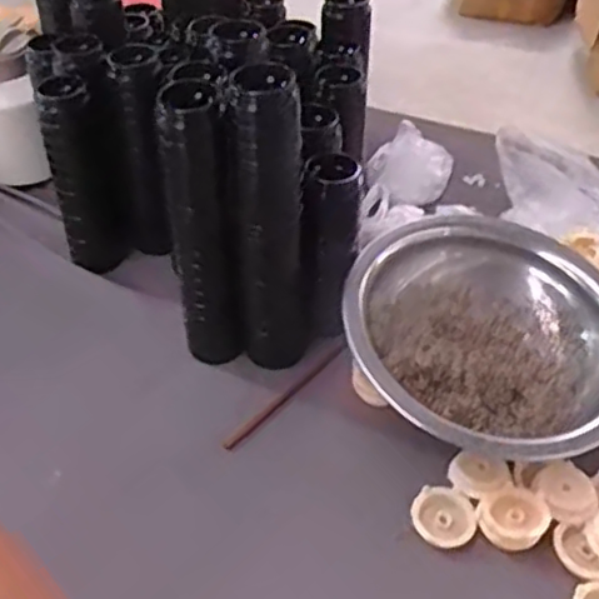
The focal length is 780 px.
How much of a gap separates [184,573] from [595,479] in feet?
1.334

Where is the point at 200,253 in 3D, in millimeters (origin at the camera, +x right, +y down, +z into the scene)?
(-106, -50, 831)

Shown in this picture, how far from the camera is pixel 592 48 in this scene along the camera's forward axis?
2.624 meters

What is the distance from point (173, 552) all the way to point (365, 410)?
0.251 metres

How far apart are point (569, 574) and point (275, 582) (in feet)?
0.866

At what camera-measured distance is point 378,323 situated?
33.46 inches

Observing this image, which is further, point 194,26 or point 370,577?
point 194,26

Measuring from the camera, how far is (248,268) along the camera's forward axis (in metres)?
0.852

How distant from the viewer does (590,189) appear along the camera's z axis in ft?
3.652

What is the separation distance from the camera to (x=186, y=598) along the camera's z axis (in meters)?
0.740

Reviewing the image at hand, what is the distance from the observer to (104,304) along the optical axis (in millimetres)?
1027

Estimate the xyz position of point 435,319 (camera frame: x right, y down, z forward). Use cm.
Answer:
(14.9, 2.1, 86.7)

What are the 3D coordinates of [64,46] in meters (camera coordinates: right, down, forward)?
(-0.303, -0.325, 0.971)

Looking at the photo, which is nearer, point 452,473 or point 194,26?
point 452,473

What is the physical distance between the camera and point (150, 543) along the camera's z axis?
2.552 feet

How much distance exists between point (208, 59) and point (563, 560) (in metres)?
0.605

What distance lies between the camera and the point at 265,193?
781 millimetres

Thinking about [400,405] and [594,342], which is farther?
[594,342]

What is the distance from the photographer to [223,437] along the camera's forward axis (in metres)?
0.871

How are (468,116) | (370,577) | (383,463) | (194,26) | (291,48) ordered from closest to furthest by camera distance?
(370,577), (383,463), (291,48), (194,26), (468,116)

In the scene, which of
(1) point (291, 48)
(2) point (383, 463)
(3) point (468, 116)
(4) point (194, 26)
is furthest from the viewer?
(3) point (468, 116)

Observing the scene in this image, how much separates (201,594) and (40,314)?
43.3 centimetres

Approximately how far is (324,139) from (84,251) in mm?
399
